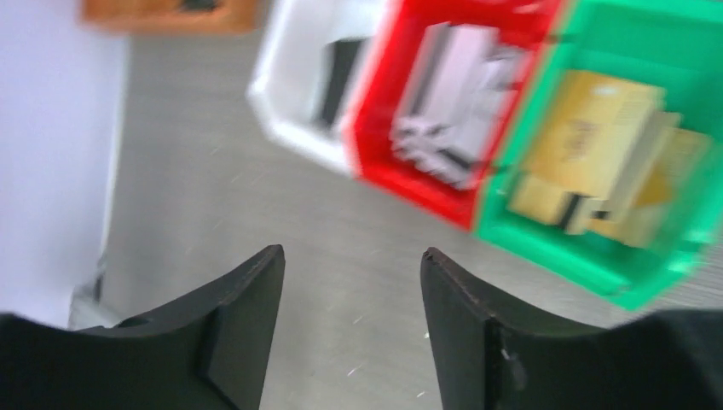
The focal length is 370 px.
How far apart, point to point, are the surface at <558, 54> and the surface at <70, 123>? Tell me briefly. ~742 millimetres
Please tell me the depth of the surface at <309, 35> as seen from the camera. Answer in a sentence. It's roughly 372 millimetres from the lens.
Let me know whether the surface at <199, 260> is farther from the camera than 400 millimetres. yep
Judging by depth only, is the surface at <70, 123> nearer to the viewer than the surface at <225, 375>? nope
